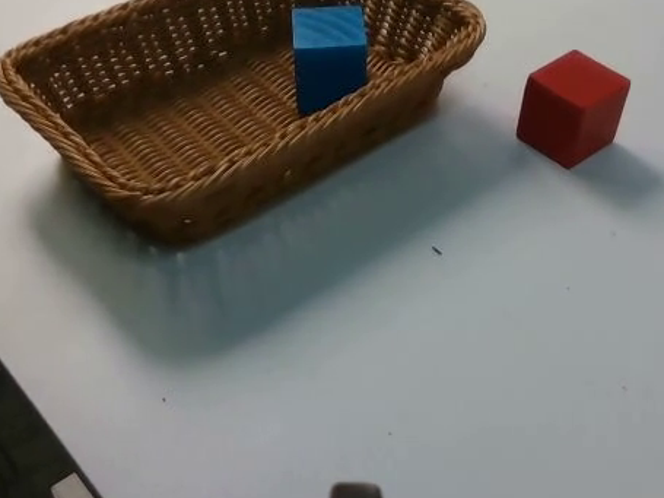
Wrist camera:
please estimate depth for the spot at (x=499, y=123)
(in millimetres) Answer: Approximately 653 mm.
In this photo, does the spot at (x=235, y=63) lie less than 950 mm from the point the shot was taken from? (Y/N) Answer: Y.
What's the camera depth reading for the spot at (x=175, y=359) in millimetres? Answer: 494 mm or so.
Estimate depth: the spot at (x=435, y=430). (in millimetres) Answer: I'd say 460 mm.
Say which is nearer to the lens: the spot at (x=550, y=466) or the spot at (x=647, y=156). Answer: Looks like the spot at (x=550, y=466).
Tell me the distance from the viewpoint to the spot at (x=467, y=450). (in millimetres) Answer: Roughly 451 mm.
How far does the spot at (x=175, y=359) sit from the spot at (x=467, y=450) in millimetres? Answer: Close to 168 mm.
